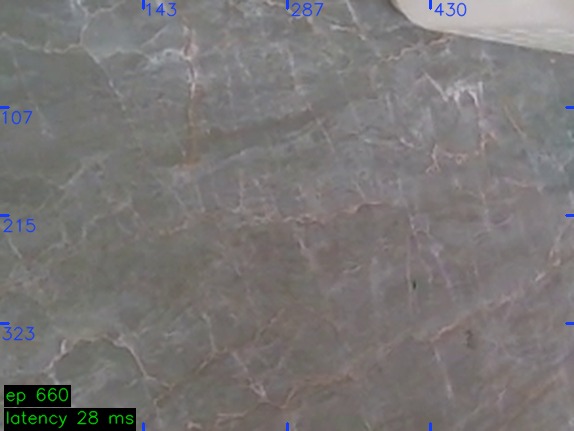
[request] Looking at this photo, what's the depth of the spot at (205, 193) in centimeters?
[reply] 22.9 cm
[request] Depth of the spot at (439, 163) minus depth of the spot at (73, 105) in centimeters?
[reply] 8.7 cm
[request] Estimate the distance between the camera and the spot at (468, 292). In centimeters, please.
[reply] 29.8 cm
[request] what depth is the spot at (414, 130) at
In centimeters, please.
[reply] 28.7 cm
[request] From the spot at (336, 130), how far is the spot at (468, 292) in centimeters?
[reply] 8.9 cm
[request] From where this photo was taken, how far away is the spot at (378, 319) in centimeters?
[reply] 26.6 cm
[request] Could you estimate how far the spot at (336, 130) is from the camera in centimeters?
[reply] 26.3 cm
